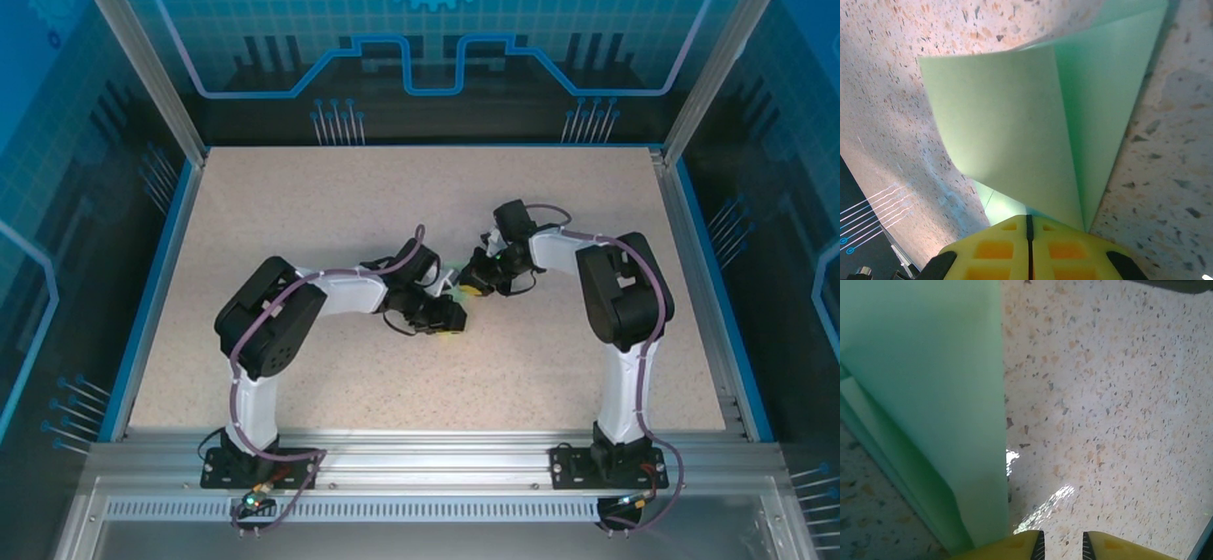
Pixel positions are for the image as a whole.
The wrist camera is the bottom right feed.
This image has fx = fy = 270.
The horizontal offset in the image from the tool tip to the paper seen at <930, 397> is 3.2 centimetres to the left.
